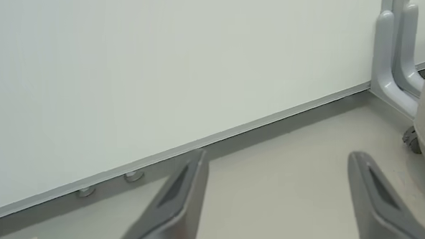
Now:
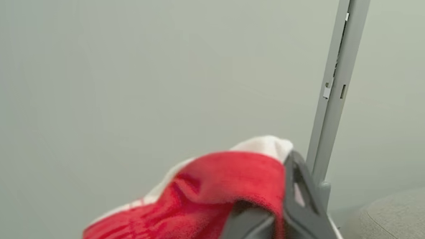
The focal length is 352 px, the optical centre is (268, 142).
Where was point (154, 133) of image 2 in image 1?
out of view
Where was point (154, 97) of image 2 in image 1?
out of view
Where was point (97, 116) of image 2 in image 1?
out of view
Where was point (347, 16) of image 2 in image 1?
out of view
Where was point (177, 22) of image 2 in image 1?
out of view
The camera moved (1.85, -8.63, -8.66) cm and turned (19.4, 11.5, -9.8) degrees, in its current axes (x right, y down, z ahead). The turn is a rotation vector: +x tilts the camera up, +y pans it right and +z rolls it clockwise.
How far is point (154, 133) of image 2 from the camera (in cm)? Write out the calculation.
Match in image 1: out of view, so can't triangulate
Depth by eye ~ 62.8 cm
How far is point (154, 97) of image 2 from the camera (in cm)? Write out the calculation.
Match in image 1: out of view, so can't triangulate
Depth by eye ~ 60.4 cm
